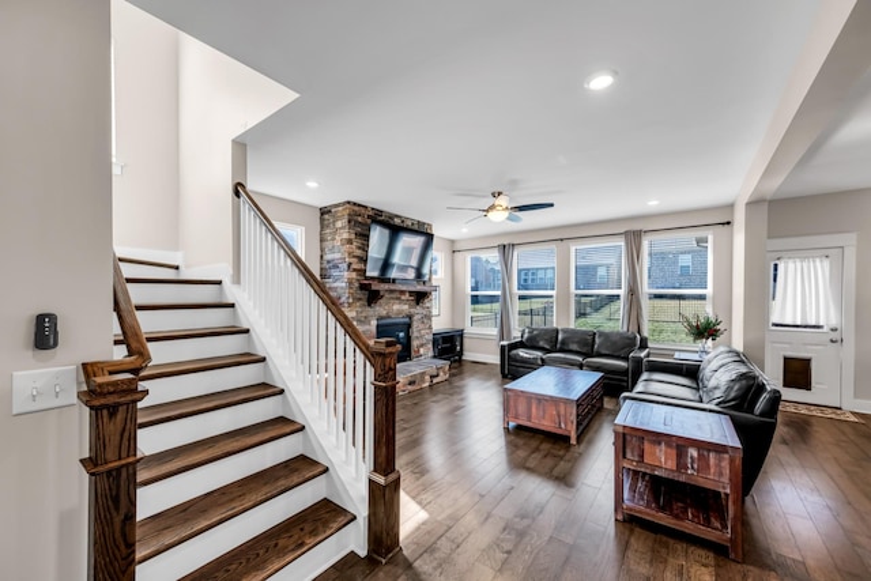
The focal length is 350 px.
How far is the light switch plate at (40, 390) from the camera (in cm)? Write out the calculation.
Edge pixels: (11, 394), (77, 386)
Actual size ≈ 21.2 cm
Apparent size = √((77 - 11)² + (394 - 386)²) = 66 px
Depth = focal length × actual size / apparent size = 350 × 21.2 / 66 = 112.4 cm
